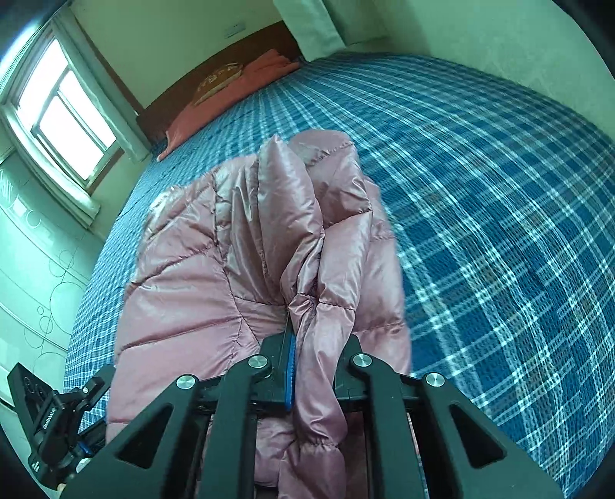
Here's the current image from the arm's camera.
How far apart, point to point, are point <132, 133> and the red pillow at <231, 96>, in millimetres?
1028 millimetres.
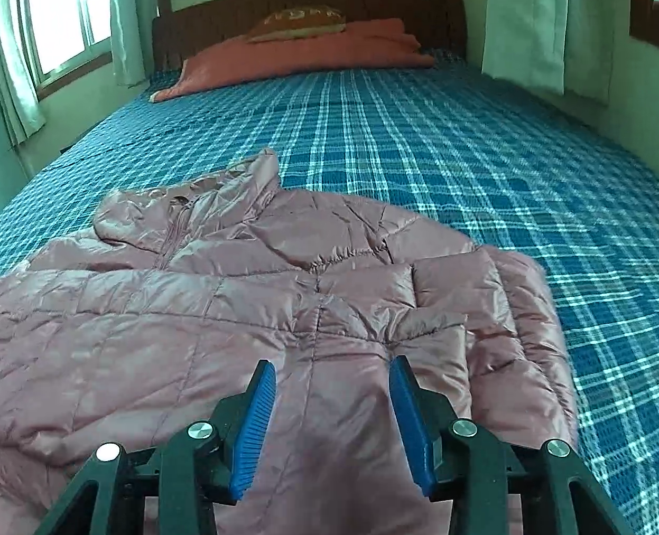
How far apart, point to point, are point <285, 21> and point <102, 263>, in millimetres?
1261 millimetres.
